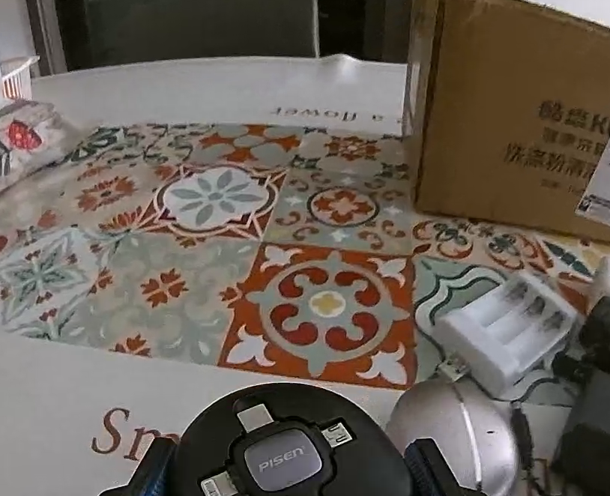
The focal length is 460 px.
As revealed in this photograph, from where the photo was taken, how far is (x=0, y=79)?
0.36 metres

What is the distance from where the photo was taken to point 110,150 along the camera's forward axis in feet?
1.36

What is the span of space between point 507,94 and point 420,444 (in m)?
0.22

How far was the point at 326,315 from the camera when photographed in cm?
23.7

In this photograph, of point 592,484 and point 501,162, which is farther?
point 501,162

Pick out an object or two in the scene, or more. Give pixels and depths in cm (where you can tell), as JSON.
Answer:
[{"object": "patterned tablecloth", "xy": [178, 242], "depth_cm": 28.9}, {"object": "white basket", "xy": [13, 73], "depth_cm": 47.8}, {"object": "round black PISEN cable reel", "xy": [291, 489]}]

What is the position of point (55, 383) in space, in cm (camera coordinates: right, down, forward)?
(-12.5, 6.3, 19.9)

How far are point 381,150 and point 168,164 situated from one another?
18.3 centimetres

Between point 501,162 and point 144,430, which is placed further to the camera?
point 501,162

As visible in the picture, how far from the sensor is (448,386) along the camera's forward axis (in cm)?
16.9

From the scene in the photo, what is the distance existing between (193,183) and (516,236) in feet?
0.79

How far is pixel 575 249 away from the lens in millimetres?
294

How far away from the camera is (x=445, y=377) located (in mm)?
202

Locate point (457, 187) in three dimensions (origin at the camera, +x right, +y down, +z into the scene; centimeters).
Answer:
(10.0, -4.2, 29.2)

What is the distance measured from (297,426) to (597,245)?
301mm

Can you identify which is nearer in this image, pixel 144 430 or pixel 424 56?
pixel 144 430

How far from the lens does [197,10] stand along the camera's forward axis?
728 millimetres

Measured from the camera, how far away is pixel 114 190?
349 millimetres
